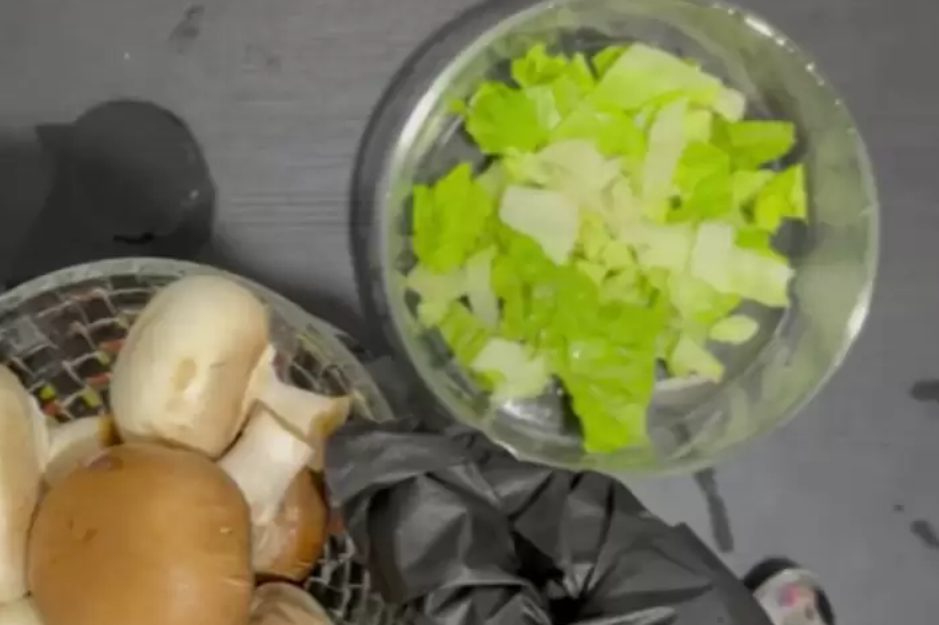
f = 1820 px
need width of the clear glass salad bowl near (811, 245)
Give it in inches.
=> about 5.9 in
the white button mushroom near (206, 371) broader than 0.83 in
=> yes
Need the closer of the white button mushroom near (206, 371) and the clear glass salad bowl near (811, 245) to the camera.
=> the white button mushroom
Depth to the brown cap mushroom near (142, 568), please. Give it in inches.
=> about 15.3 in
